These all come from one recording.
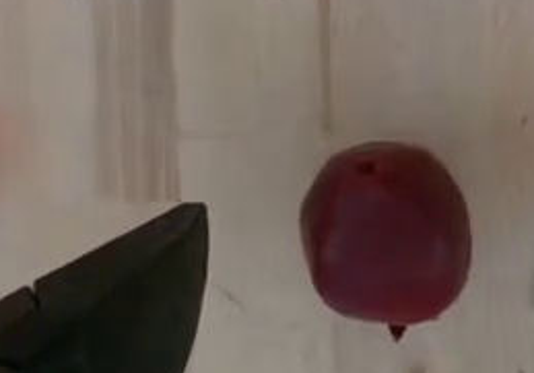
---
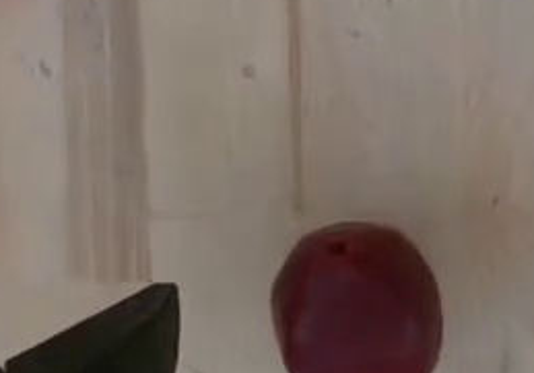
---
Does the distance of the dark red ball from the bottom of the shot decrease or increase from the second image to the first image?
increase
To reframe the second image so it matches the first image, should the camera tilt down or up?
down
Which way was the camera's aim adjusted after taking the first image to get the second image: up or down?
up
